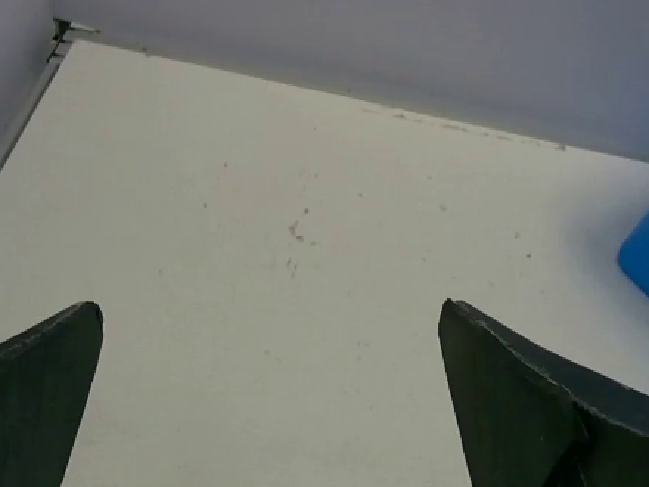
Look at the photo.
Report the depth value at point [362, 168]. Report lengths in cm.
66.9cm
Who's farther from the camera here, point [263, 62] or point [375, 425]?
point [263, 62]
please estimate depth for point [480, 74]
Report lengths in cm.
73.9cm
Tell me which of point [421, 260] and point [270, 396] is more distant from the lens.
point [421, 260]
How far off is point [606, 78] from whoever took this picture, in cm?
73.8cm
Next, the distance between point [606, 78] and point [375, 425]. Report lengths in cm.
54.6cm
